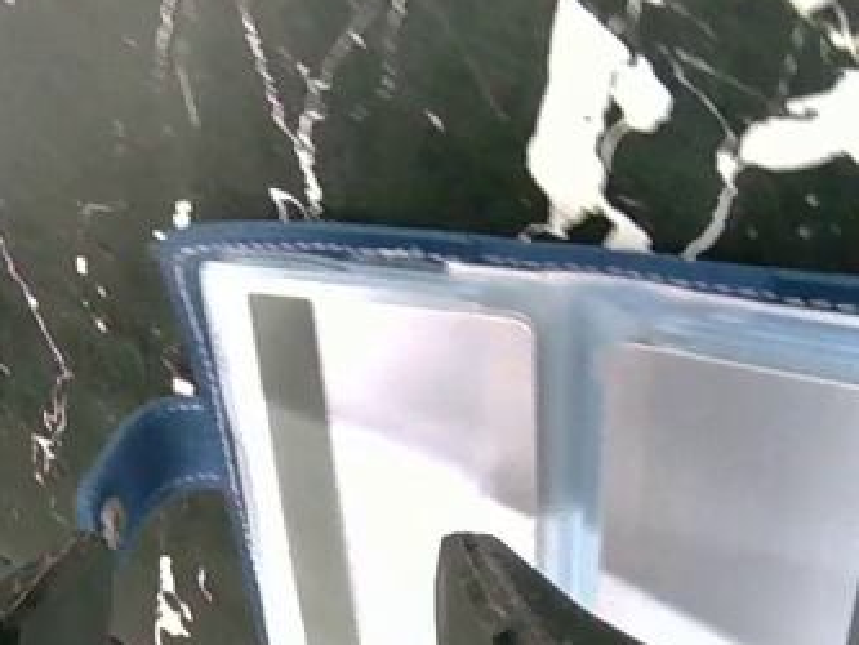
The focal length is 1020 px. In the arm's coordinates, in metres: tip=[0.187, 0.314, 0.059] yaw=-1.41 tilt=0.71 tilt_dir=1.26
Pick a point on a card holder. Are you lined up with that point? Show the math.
Card holder: at (855, 496)
Going straight down, the gripper lands at: (386, 457)
Gap right in the picture: about 0.068 m
Gap up in the picture: about 0.021 m (measured in the arm's xy plane; from this camera angle, the point appears below the landing spot)
Picture right, in the arm's axes = (cos(yaw), sin(yaw)) = (cos(-1.41), sin(-1.41)) = (0.160, -0.987)
Picture up, in the arm's axes = (-sin(yaw), cos(yaw)) = (0.987, 0.160)
Move = gap right * picture right + gap up * picture up = 0.068 * (0.160, -0.987) + 0.021 * (0.987, 0.160) = (0.032, -0.064) m
Goal = tip + move = (0.187, 0.314) + (0.032, -0.064) = (0.219, 0.250) m
Length of the move = sqrt(0.032^2 + (-0.064)^2) = 0.072 m
Lined up (within 0.02 m)? 0.072 >= 0.02, so no
